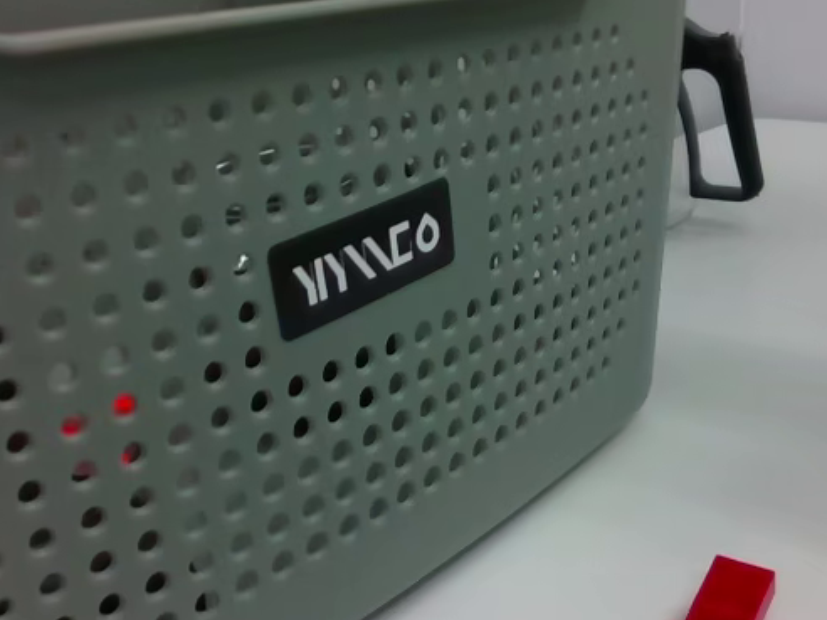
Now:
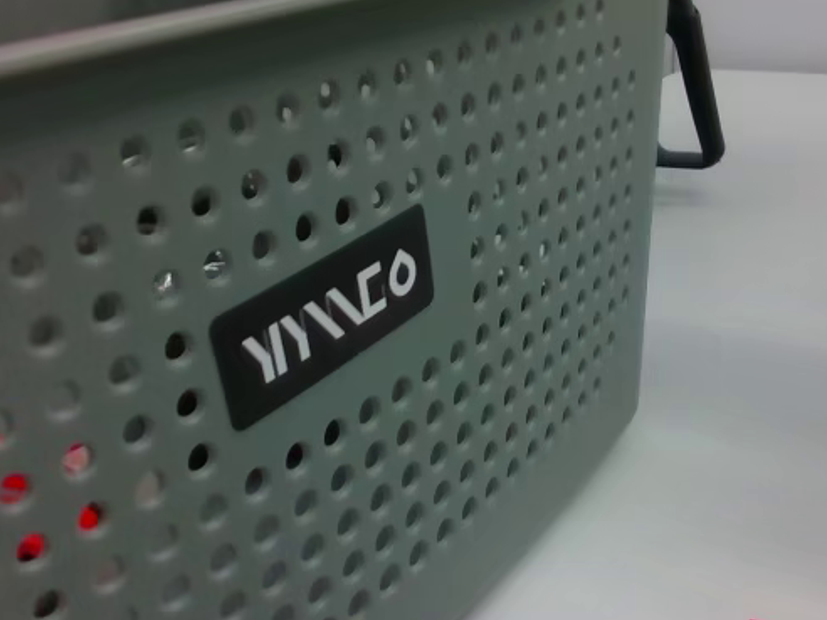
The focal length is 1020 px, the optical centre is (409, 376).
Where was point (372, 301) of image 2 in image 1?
[400, 252]
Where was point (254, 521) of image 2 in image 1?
[294, 419]
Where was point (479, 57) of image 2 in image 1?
[502, 64]
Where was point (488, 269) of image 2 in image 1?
[504, 242]
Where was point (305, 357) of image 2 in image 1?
[342, 289]
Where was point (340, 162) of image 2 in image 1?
[379, 136]
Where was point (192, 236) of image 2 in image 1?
[258, 179]
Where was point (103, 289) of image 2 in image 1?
[190, 212]
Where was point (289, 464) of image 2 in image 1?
[325, 377]
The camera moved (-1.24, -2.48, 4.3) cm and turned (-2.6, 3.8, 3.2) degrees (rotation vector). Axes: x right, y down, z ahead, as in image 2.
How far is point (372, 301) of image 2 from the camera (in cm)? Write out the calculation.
In image 1: (400, 252)
Lens distortion: small
With the camera's turn undone = (400, 252) rotated by (2.6, -3.8, -3.2) degrees = (324, 207)
Parallax in y = 207 - 301 = -94 px
Pixels from centre = 207 - 376 = -169 px
Depth = (focal length * move down - pixels from centre * move ahead) / parallax = (1020 * (-2.48) - (-169) * 4.3) / (-94) = (-2529.6 - (-726.7)) / (-94) = -1802.9 / (-94) = 19.2 cm
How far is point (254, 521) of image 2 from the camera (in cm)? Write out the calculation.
In image 1: (294, 419)
Lens distortion: small
With the camera's turn undone = (294, 419) rotated by (2.6, -3.8, -3.2) degrees = (226, 381)
Parallax in y = 381 - 521 = -140 px
Pixels from centre = 381 - 376 = 5 px
Depth = (focal length * move down - pixels from centre * move ahead) / parallax = (1020 * (-2.48) - 5 * 4.3) / (-140) = (-2529.6 - 21.5) / (-140) = -2551.1 / (-140) = 18.2 cm
